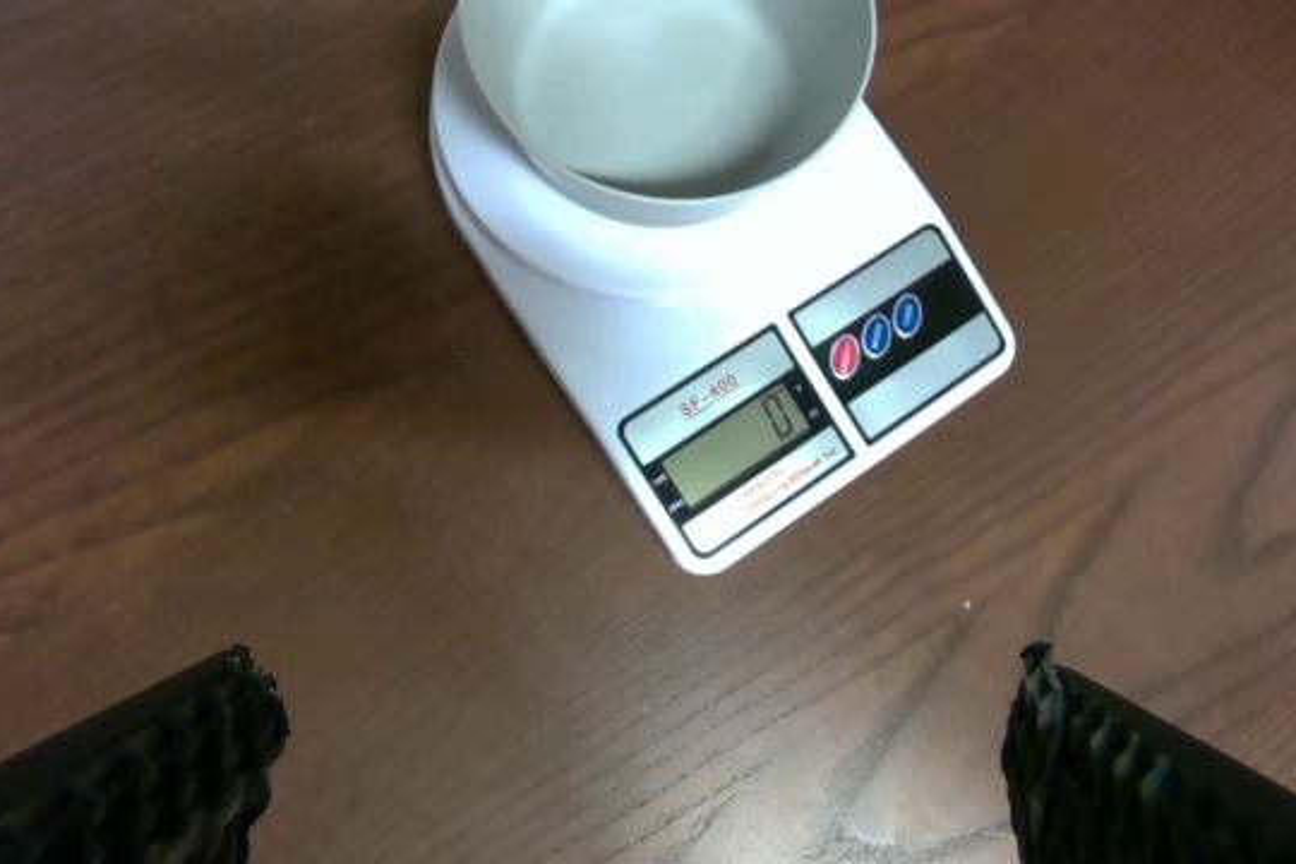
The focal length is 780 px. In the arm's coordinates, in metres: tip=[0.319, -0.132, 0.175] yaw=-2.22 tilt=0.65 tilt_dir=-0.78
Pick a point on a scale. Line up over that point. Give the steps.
Scale: at (764, 339)
Going straight down, the gripper lands at: (594, 625)
Gap right in the image ≈ 0.056 m
Gap up in the image ≈ 0.099 m
Image right, in the arm's axes = (cos(yaw), sin(yaw)) = (cos(-2.22), sin(-2.22)) = (-0.605, -0.797)
Image up, in the arm's axes = (-sin(yaw), cos(yaw)) = (0.797, -0.605)
Move = gap right × image right + gap up × image up = 0.056 × (-0.605, -0.797) + 0.099 × (0.797, -0.605) = (0.045, -0.105) m
Goal = tip + move = (0.319, -0.132) + (0.045, -0.105) = (0.364, -0.237) m
Length of the move = √(0.045² + (-0.105)²) = 0.114 m
Lined up before moving (within 0.02 m)? 0.114 ≥ 0.02, so no
